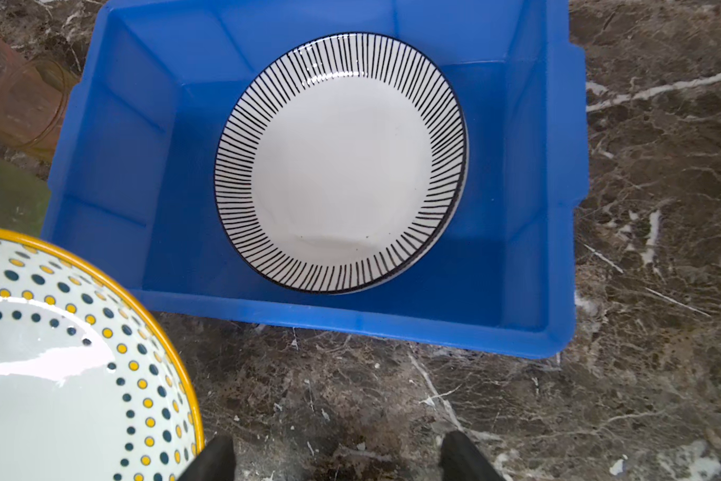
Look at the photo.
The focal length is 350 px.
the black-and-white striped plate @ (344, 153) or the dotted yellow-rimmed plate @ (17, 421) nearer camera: the dotted yellow-rimmed plate
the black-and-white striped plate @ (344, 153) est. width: 7.9 inches
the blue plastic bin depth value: 10.2 inches
